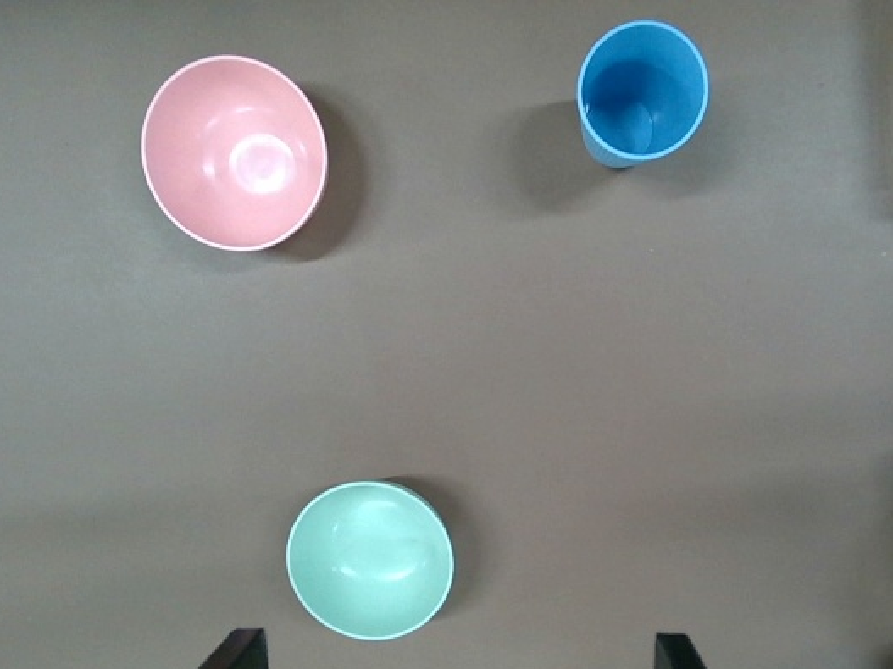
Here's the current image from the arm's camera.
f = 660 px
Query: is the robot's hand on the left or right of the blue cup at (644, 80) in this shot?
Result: left
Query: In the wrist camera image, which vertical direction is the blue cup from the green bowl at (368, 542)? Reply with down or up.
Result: up
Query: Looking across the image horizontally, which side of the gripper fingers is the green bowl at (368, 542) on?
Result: left
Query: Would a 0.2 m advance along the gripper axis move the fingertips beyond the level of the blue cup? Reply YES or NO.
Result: NO
